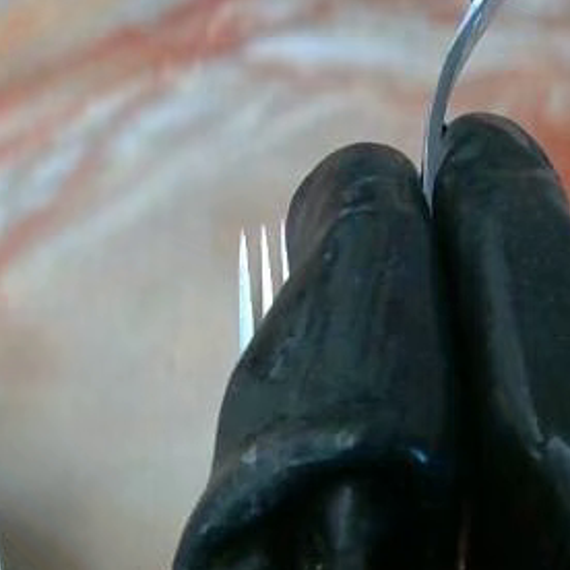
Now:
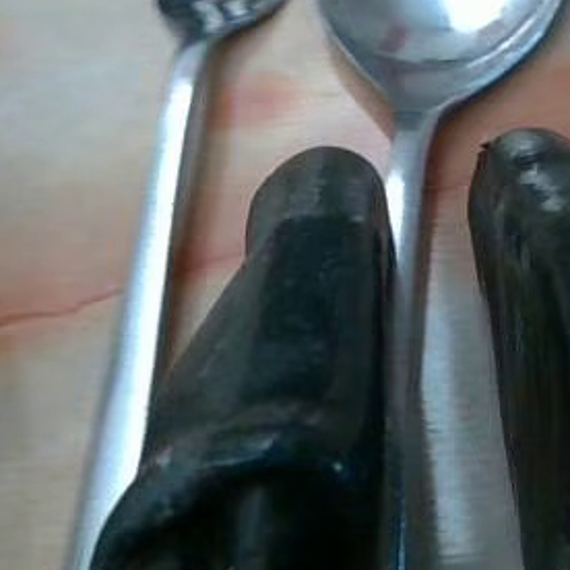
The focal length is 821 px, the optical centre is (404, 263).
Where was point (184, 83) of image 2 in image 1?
hidden
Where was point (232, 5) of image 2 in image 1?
hidden
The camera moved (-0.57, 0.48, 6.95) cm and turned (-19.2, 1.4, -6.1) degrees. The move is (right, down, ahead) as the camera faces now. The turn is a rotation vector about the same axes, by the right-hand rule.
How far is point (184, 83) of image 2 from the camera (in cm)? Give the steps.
Same point in image 1: hidden, so can't triangulate
Depth ≈ 12.9 cm
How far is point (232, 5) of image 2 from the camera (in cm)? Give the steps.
Same point in image 1: hidden, so can't triangulate
Depth ≈ 13.4 cm
